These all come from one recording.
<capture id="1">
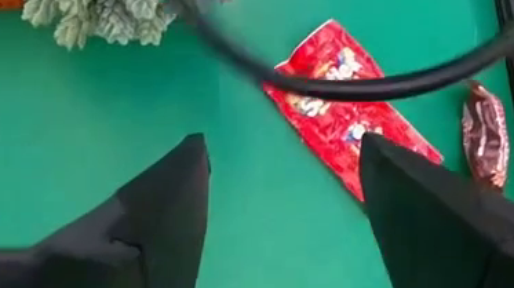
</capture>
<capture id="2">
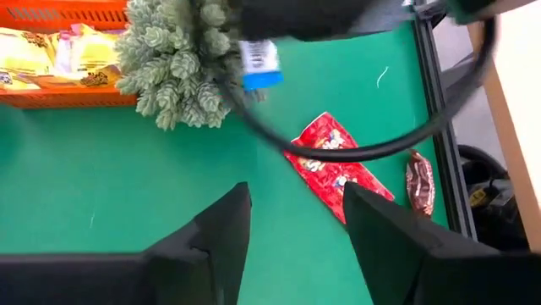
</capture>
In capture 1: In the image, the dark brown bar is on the right.
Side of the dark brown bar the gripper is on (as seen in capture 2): left
